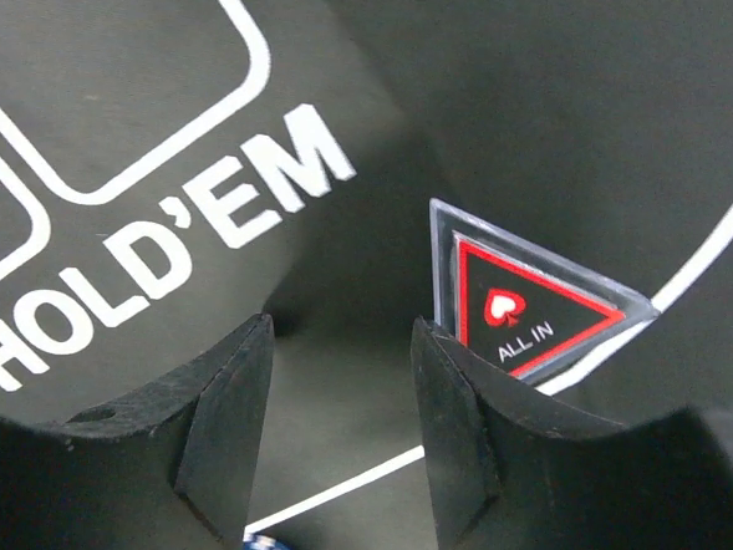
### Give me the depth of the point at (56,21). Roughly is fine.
5in

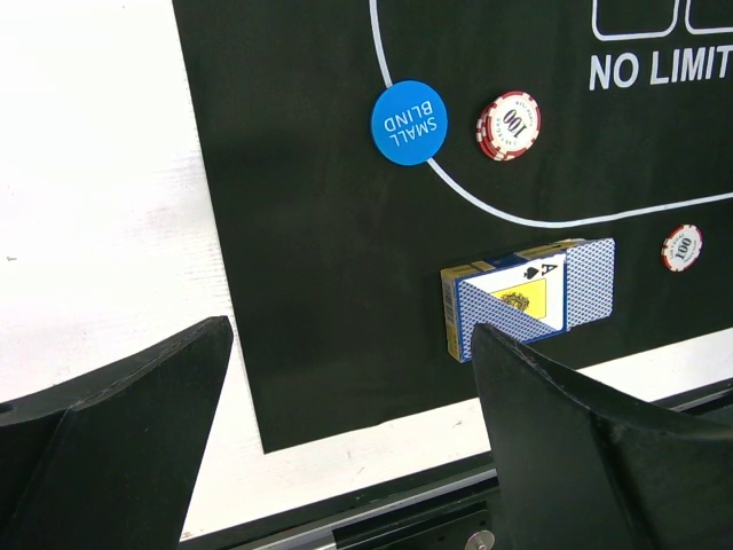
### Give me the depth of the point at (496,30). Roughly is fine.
11in

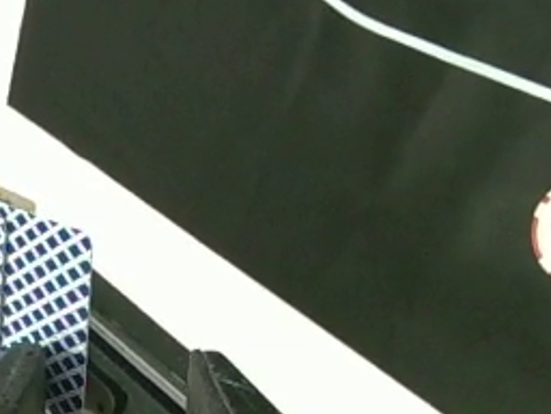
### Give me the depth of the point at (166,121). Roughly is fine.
18in

